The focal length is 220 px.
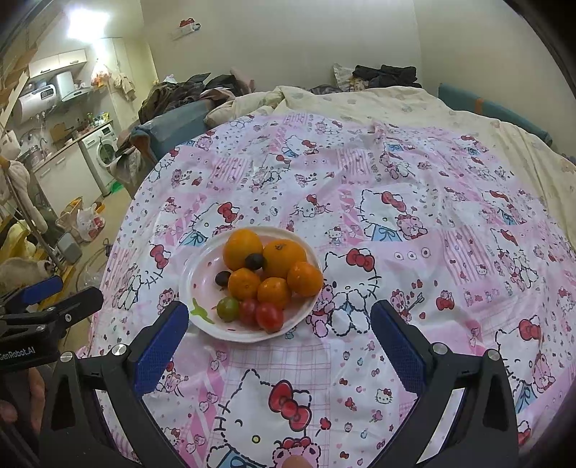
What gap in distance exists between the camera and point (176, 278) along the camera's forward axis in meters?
0.32

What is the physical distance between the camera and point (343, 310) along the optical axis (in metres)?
0.25

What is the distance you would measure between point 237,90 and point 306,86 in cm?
50.4

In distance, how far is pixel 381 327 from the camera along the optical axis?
93 millimetres

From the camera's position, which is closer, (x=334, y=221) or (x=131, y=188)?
(x=334, y=221)

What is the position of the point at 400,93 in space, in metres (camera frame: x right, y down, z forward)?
(0.681, -0.828, 0.912)

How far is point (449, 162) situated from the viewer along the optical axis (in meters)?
0.45

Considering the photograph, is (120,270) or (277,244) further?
(120,270)

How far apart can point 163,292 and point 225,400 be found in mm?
189

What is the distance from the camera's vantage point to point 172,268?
0.33 m

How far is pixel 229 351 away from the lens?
23.8cm

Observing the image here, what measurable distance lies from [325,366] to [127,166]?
0.93 metres

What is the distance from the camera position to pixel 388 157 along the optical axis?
17.66 inches

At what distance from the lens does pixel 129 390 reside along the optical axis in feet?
0.15

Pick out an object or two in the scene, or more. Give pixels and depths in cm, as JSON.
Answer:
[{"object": "white plate", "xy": [196, 284], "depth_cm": 30.4}]

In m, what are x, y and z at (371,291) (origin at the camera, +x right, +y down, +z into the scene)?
(0.116, 0.064, 0.257)

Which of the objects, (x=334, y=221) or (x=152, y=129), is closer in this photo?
(x=334, y=221)

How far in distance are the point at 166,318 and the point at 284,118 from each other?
77.8cm
